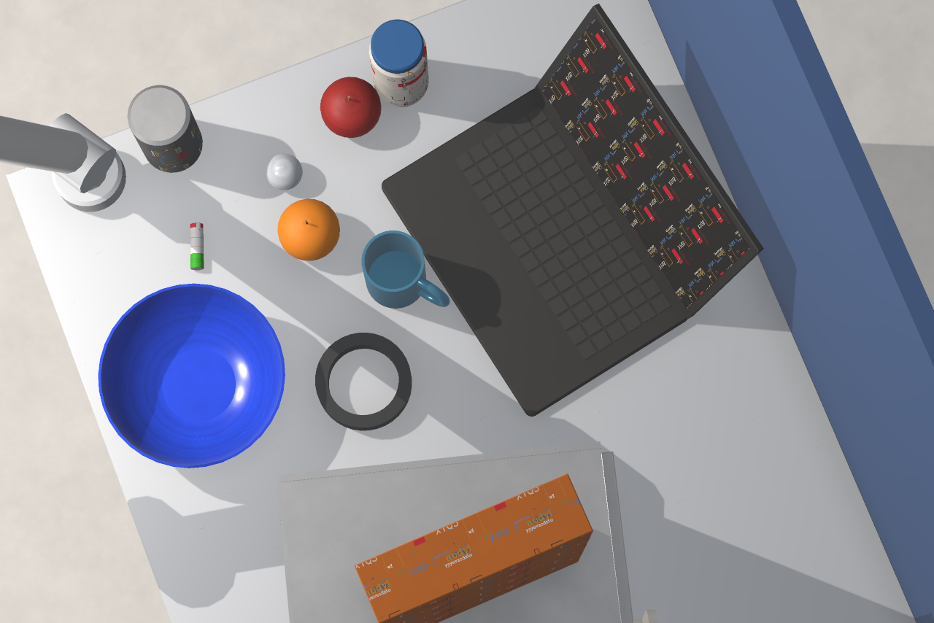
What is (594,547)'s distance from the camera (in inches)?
84.15

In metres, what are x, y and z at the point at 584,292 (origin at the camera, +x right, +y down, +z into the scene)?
(0.126, -0.020, 2.520)

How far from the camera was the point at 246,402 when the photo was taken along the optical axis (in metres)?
2.504

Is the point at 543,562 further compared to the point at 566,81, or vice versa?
the point at 566,81

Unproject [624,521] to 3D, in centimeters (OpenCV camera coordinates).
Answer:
(16.8, 22.3, 248.6)

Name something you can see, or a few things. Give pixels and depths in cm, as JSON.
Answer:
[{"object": "mug", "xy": [398, 271], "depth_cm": 253.5}, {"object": "battery", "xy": [196, 246], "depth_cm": 253.1}]

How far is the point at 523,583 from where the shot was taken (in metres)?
2.108

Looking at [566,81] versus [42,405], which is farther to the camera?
[42,405]

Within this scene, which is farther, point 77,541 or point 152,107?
point 77,541

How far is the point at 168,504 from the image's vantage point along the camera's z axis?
249.2 centimetres

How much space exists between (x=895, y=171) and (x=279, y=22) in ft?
3.097

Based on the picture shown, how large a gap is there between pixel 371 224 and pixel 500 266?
0.151 metres

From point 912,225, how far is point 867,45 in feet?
0.926

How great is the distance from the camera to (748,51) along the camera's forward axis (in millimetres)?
2221

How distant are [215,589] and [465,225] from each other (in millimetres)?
474

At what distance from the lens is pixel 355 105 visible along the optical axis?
2512 millimetres

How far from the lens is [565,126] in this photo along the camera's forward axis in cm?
255.0

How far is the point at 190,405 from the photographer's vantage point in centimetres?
250.8
